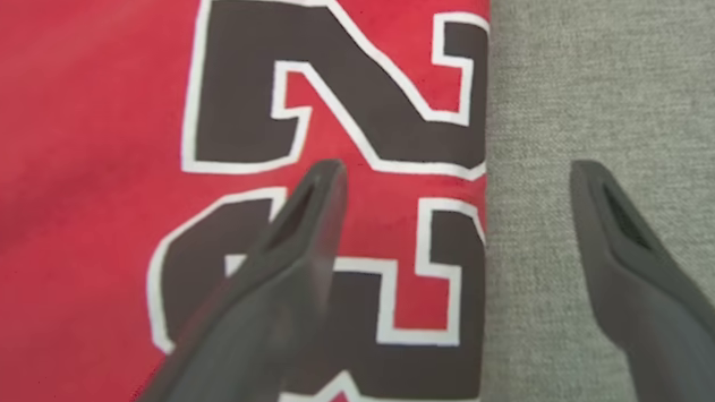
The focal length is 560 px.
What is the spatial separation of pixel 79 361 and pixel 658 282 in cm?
12.3

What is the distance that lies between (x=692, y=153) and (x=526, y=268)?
50 mm

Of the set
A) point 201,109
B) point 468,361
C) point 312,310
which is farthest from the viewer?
point 201,109

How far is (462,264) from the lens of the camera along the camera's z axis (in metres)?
0.12

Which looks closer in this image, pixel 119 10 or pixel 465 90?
pixel 465 90

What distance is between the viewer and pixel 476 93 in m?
0.12

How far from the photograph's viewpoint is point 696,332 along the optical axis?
0.222 feet

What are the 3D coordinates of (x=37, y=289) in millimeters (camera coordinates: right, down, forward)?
(-73, 20, 144)

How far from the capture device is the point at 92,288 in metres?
0.14

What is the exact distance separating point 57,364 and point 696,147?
0.16m

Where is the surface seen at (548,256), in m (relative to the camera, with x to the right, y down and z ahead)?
(0.046, 0.014, 0.132)

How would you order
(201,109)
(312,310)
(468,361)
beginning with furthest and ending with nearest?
1. (201,109)
2. (468,361)
3. (312,310)

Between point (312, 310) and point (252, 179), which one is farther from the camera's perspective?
point (252, 179)

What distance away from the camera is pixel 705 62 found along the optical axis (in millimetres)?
130

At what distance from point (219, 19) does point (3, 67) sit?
0.207 feet

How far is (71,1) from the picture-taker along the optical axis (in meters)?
0.16

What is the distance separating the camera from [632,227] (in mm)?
84

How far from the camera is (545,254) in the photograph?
13.3cm

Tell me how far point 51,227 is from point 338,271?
0.07 m

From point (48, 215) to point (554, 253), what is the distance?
120 mm

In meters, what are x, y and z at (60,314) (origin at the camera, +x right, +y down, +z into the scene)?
(-0.067, 0.025, 0.141)

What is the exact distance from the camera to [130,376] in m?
0.13
